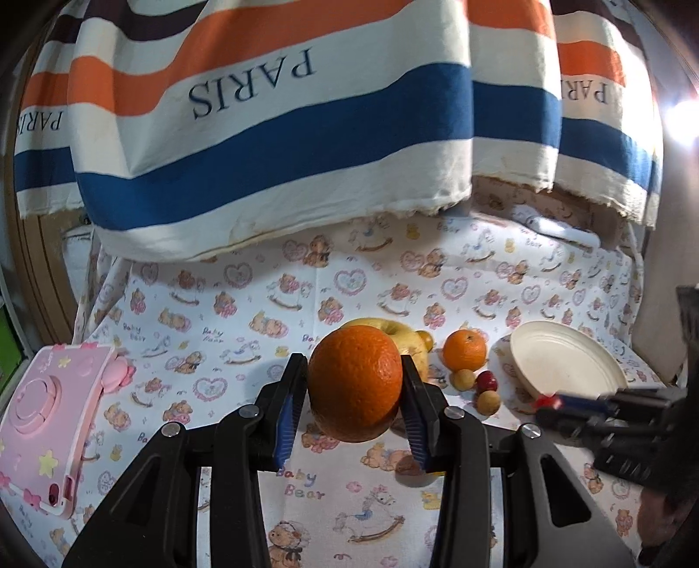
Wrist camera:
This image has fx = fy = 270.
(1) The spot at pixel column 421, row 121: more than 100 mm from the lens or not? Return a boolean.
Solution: true
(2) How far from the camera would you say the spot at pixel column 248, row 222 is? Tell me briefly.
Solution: Close to 219 mm.
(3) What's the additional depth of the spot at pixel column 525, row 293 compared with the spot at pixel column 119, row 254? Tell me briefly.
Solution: 123 mm.
